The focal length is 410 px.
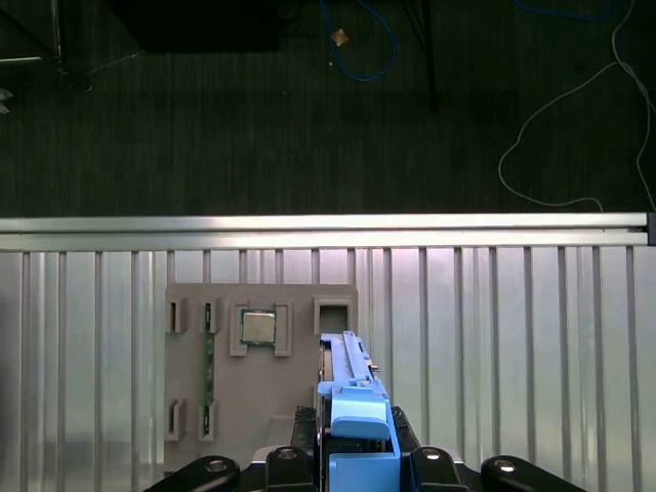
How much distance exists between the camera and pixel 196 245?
0.443 metres

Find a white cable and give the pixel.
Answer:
(527, 123)

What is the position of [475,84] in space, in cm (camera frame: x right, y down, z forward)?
(47.7, -54.0, 130.8)

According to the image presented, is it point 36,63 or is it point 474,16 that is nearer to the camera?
point 36,63

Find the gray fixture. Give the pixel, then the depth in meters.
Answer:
[256,405], 0.430 meters

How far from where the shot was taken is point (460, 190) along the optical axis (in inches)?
50.91

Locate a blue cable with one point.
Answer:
(354,76)

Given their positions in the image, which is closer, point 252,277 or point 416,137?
point 252,277

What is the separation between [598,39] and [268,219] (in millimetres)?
1468

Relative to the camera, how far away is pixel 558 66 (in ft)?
4.337

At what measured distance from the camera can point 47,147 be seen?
125.5cm

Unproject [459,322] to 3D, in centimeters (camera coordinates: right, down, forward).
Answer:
(14.6, 7.9, 44.9)

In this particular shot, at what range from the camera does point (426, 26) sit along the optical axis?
1166 millimetres

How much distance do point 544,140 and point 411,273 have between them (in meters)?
1.124

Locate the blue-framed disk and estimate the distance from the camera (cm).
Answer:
(346,374), 15.2 cm

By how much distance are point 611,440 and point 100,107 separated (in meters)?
1.472

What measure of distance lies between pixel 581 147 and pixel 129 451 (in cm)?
147.6

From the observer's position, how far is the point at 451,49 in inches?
51.59

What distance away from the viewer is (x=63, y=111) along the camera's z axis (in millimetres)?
1259

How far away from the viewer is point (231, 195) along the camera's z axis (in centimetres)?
126.6
